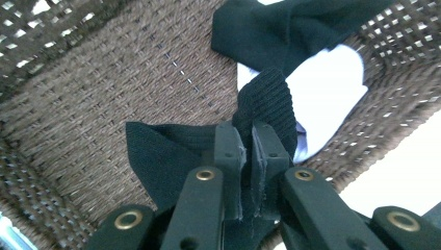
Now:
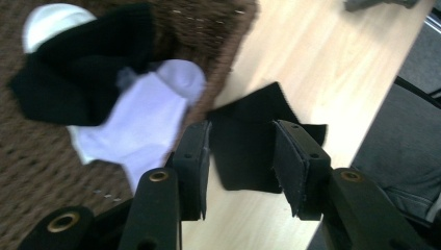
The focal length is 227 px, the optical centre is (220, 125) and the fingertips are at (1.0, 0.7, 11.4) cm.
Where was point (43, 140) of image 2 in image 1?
[209, 71]
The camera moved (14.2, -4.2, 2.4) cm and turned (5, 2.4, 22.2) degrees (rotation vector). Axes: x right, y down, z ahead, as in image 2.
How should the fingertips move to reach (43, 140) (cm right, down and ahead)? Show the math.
Same point in image 1: (209, 71)
Lens distortion: small
Without the rotation = (209, 71) rotated by (-5, -2.4, -22.2) degrees = (184, 101)
Shift in x = 184 - 43 = 141 px
Pixels from centre = 184 - 220 = -36 px
Depth = (focal length * move right - pixels from centre * move ahead) / shift = (227 * 14.2 - (-36) * 2.4) / 141 = (3223.4 - (-86.4)) / 141 = 3309.8 / 141 = 23.5 cm
Right of the camera ~ -18.6 cm
Down from the camera ~ 1.6 cm
From the fingertips = (right, down, depth) - fingertips = (-18.6, 1.6, 23.5) - (1.0, 0.7, 11.4) = (-19.6, 0.9, 12.1) cm
Would the fingertips close on that exact spot? no
